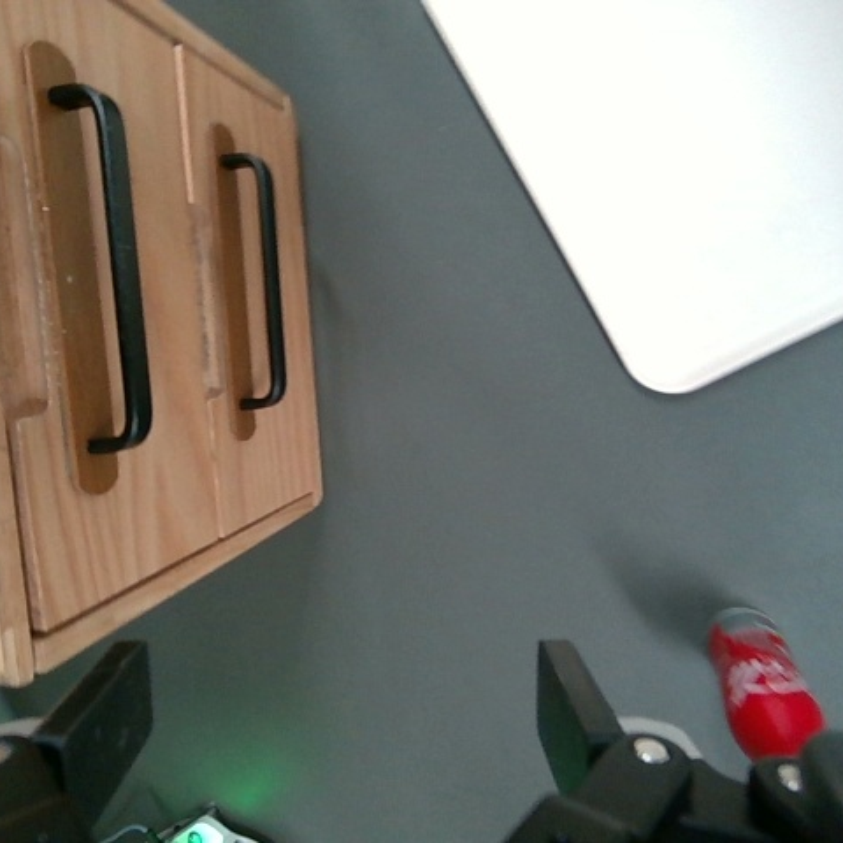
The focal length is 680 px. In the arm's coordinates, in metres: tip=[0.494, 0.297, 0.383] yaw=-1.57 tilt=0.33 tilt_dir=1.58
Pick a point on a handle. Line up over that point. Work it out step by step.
Handle: pixel (72, 97)
Going straight down, the gripper lands at: (533, 423)
Offset right in the picture ≈ -0.173 m
Offset up in the picture ≈ 0.181 m
Picture right, in the arm's axes = (cos(yaw), sin(yaw)) = (cos(-1.57), sin(-1.57)) = (0.001, -1.000)
Picture up, in the arm's axes = (-sin(yaw), cos(yaw)) = (1.000, 0.001)
Move = offset right × picture right + offset up × picture up = -0.173 × (0.001, -1.000) + 0.181 × (1.000, 0.001) = (0.181, 0.173) m
Target = tip + move = (0.494, 0.297) + (0.181, 0.173) = (0.675, 0.470) m
Distance to move = √(0.181² + 0.173²) = 0.250 m
Lined up before the move (within 0.02 m)? 0.250 ≥ 0.02, so no
